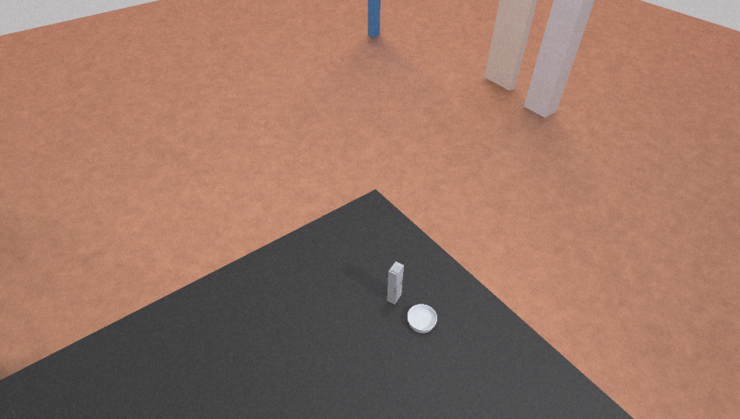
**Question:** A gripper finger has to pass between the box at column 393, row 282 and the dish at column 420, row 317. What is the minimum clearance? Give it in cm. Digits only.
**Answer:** 4

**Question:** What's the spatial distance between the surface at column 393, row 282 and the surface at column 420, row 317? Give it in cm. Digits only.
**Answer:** 10

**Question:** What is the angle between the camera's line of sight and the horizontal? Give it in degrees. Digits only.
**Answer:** 45

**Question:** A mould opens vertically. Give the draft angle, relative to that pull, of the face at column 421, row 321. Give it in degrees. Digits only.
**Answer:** 90

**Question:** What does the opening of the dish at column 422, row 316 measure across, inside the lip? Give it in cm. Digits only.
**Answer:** 6

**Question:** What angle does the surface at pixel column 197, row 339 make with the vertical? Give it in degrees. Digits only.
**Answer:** 90

